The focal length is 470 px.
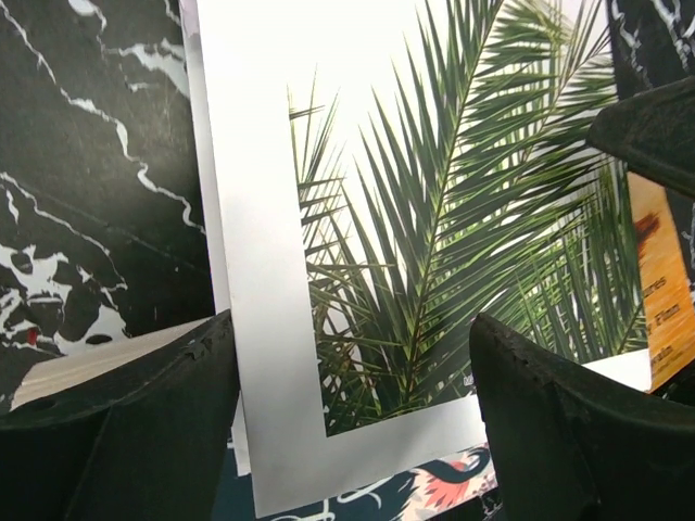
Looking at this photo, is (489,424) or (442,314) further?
(442,314)

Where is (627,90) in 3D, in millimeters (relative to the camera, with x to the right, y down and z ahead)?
(173, -105, 283)

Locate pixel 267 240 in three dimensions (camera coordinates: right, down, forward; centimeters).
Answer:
(-2.3, -0.6, 13.5)

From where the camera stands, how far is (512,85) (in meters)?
0.173

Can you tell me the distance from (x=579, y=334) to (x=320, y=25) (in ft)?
0.484

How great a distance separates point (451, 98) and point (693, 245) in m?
0.273

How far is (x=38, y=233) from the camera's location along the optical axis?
0.193m

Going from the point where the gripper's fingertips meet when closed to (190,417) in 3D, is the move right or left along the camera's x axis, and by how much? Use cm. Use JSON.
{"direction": "left", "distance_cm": 3.7}

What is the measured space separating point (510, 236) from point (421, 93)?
6.0cm

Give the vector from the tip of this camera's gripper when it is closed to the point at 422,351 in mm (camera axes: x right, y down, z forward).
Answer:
(22, 10, 3)

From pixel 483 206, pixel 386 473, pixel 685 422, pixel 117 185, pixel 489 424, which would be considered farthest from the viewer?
pixel 117 185

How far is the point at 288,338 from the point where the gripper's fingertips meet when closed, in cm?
2.4

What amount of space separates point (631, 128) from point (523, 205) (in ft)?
0.143

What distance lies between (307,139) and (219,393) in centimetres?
7.6

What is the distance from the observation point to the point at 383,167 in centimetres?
15.0

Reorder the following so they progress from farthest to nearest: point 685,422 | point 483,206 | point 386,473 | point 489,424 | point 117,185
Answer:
point 117,185 → point 483,206 → point 386,473 → point 489,424 → point 685,422

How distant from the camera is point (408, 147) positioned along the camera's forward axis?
0.154 m

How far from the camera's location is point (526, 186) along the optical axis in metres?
0.174

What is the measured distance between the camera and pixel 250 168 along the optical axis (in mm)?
134

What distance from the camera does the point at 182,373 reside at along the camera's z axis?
0.319 ft

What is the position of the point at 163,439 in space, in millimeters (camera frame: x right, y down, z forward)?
(-34, 33, 88)

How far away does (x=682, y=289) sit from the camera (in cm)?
29.6

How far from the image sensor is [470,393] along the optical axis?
0.524 feet

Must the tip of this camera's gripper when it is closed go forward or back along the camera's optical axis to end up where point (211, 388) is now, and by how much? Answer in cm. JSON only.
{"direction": "back", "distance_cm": 3.4}

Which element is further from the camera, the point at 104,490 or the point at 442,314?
the point at 442,314

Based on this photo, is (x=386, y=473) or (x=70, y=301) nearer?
(x=386, y=473)

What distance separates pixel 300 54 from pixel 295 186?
40mm
